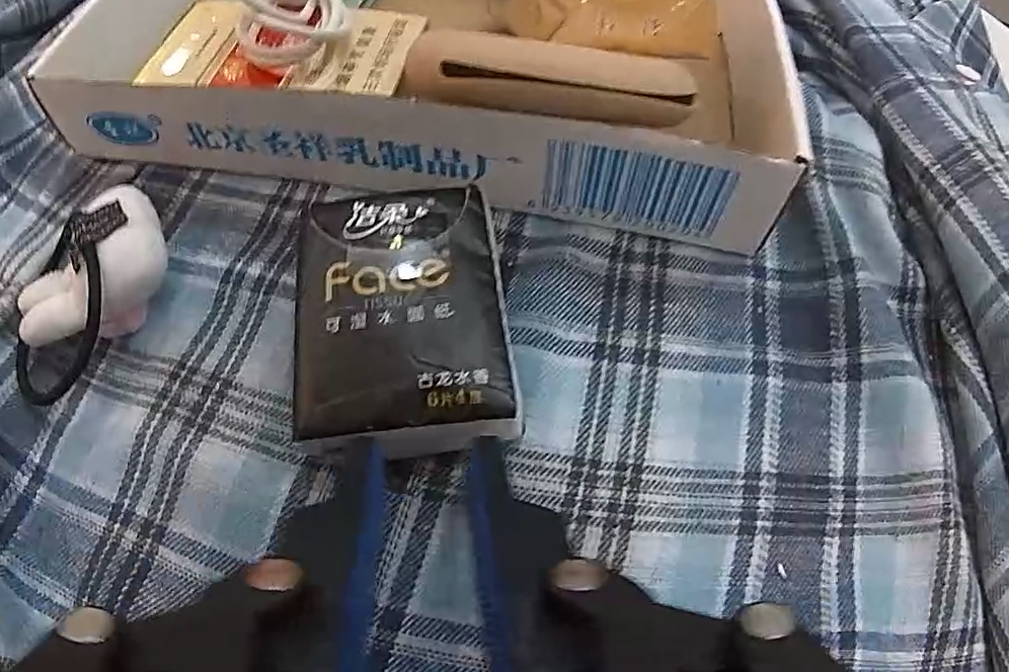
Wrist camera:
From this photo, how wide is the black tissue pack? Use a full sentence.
The true width of the black tissue pack is 4.6 centimeters.
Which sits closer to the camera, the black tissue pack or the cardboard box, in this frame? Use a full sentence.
Of the black tissue pack and the cardboard box, the one in front from the camera's view is the black tissue pack.
